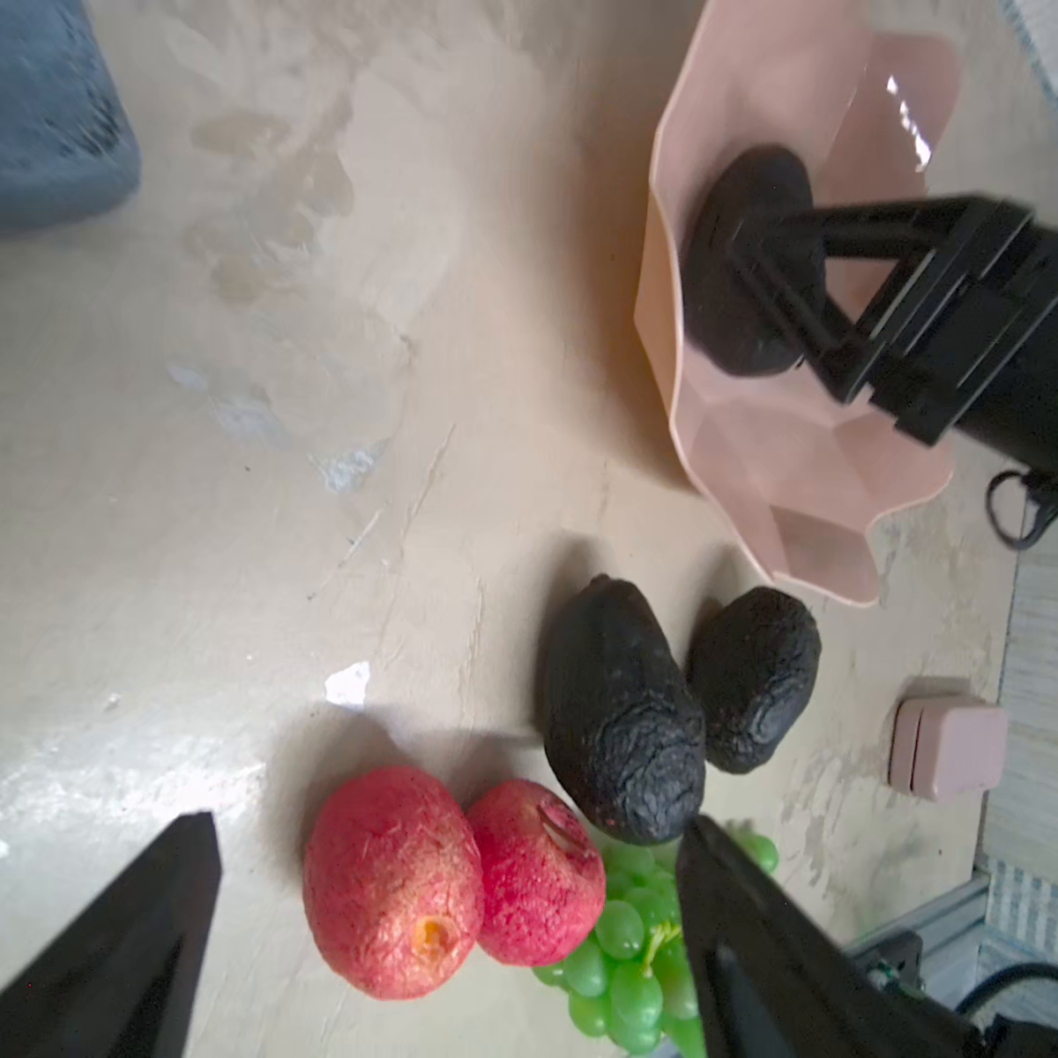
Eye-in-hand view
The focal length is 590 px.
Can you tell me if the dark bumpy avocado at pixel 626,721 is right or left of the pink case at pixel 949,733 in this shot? left
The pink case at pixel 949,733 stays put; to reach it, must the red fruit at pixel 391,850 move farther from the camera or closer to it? farther
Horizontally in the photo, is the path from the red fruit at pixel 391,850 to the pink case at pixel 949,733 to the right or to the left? right
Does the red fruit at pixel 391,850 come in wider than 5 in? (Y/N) N
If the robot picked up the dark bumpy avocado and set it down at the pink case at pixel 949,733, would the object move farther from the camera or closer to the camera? farther
